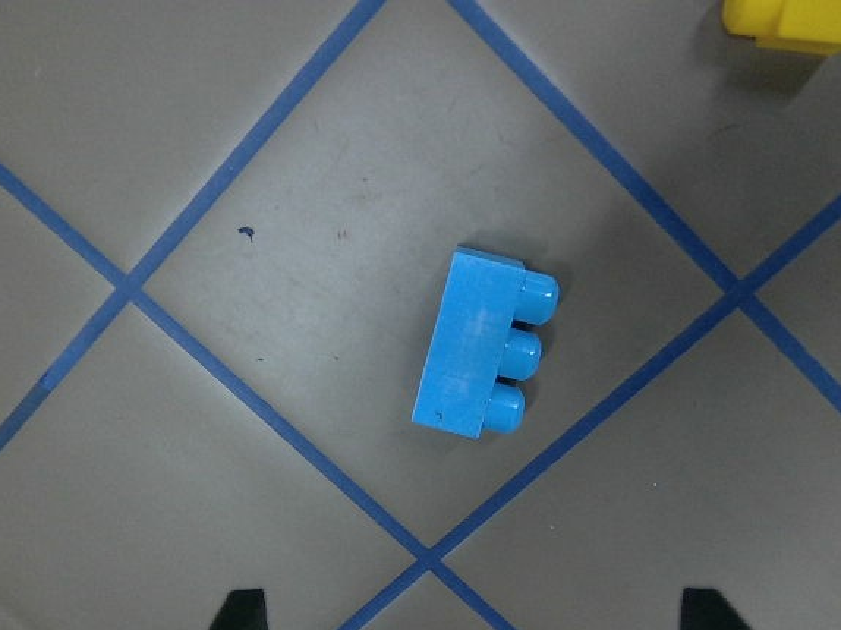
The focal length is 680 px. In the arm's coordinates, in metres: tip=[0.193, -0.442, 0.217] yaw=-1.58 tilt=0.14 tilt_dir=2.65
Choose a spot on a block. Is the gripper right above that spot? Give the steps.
Block: at (482, 350)
Going straight down, the gripper lands at: (476, 375)
Error right in the image ~ 0.004 m
Error up in the image ~ 0.013 m
Image right, in the arm's axes = (cos(yaw), sin(yaw)) = (cos(-1.58), sin(-1.58)) = (-0.009, -1.000)
Image up, in the arm's axes = (-sin(yaw), cos(yaw)) = (1.000, -0.009)
Move = error right * image right + error up * image up = 0.004 * (-0.009, -1.000) + 0.013 * (1.000, -0.009) = (0.013, -0.004) m
Target = tip + move = (0.193, -0.442) + (0.013, -0.004) = (0.206, -0.446) m
Distance to move = sqrt(0.013**2 + (-0.004)**2) = 0.014 m
Lined up (within 0.02 m)? 0.014 < 0.02, so yes
